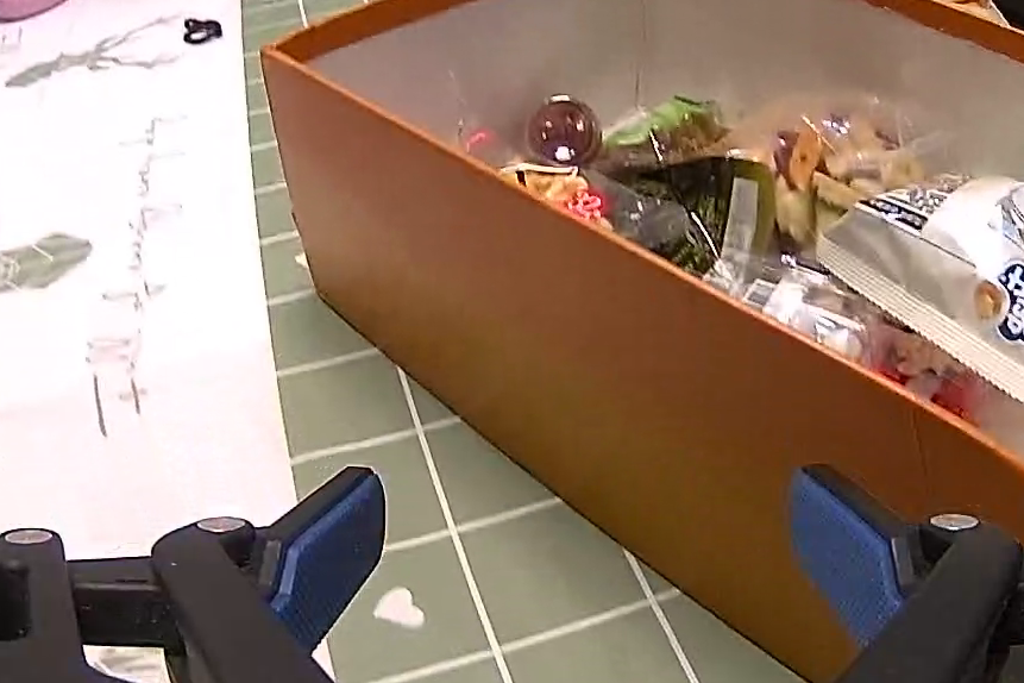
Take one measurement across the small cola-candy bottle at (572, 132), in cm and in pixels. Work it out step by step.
Real size ≈ 3.2 cm
Opposite edges: (527, 132), (601, 132)
Size in pixels = 601 - 527 = 74 px
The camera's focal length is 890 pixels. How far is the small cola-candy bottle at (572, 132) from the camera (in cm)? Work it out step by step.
Distance = focal length * real size / size in pixels = 890 * 3.2 / 74 = 38.5 cm
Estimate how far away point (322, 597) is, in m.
0.112
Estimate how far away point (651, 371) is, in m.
0.225
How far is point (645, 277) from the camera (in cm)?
20.9
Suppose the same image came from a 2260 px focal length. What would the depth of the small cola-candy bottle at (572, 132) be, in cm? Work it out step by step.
Distance = focal length * real size / size in pixels = 2260 * 3.2 / 74 = 97.7 cm
